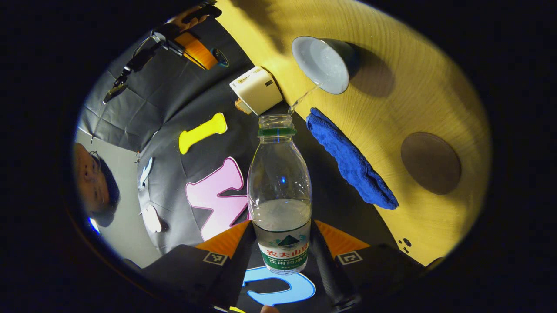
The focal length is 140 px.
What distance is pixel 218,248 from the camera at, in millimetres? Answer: ~78 millimetres
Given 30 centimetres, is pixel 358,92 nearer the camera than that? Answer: yes
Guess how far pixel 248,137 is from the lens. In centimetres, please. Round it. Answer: ~51 centimetres
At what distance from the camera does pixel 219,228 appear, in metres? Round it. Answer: ~0.41 metres
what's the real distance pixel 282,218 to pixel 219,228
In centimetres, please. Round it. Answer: ~44 centimetres
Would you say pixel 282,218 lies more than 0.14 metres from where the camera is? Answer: no
